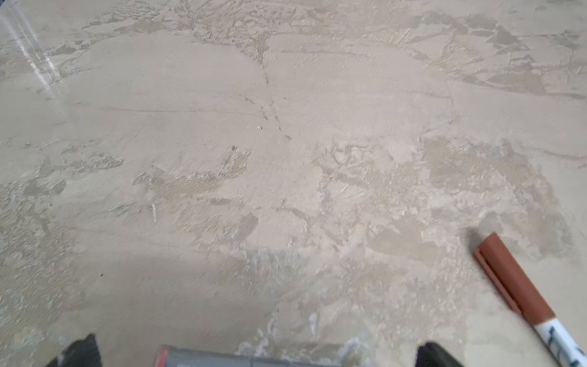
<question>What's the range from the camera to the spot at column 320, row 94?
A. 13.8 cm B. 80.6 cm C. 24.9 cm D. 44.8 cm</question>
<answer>C. 24.9 cm</answer>
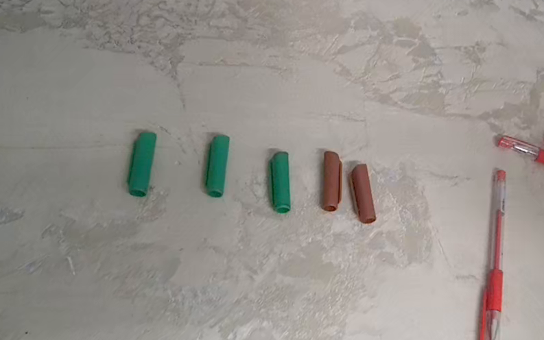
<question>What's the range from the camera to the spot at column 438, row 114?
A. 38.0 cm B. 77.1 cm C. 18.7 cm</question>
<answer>A. 38.0 cm</answer>
